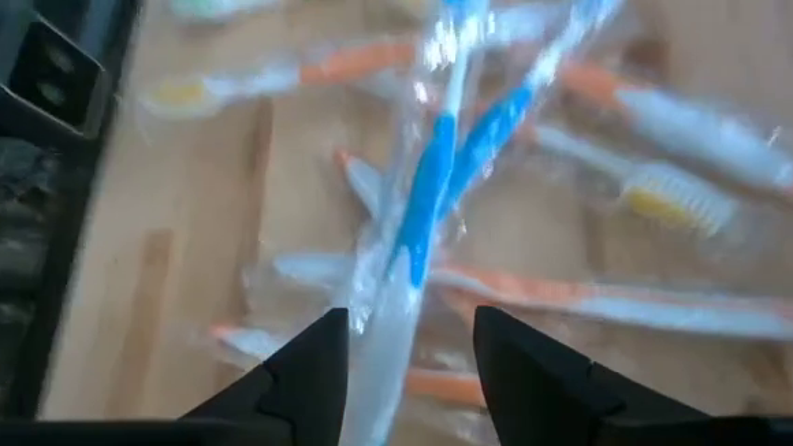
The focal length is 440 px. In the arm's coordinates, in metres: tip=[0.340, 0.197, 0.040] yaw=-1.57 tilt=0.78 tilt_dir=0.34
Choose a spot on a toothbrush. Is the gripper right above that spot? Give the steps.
Toothbrush: pixel (666, 309)
Going straight down, the gripper lands at: (448, 346)
Gap right in the image ≈ 0.066 m
Gap up in the image ≈ 0.008 m
Image right, in the arm's axes = (cos(yaw), sin(yaw)) = (cos(-1.57), sin(-1.57)) = (0.001, -1.000)
Image up, in the arm's axes = (-sin(yaw), cos(yaw)) = (1.000, 0.001)
Move = gap right * image right + gap up * image up = 0.066 * (0.001, -1.000) + 0.008 * (1.000, 0.001) = (0.008, -0.066) m
New position = tip + move = (0.340, 0.197) + (0.008, -0.066) = (0.348, 0.131) m
Distance to move = sqrt(0.008^2 + (-0.066)^2) = 0.066 m
Lined up (within 0.02 m)? 0.066 >= 0.02, so no
